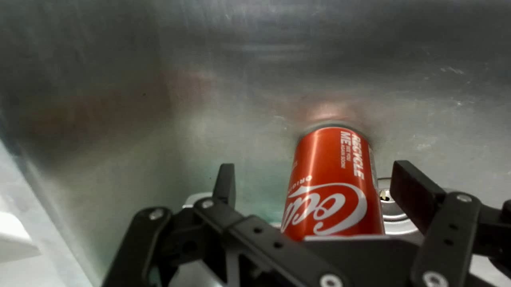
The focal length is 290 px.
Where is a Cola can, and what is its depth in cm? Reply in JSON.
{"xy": [332, 183], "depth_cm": 16.2}
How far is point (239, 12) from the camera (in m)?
0.17
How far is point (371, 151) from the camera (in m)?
0.20
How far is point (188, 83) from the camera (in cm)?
19.6
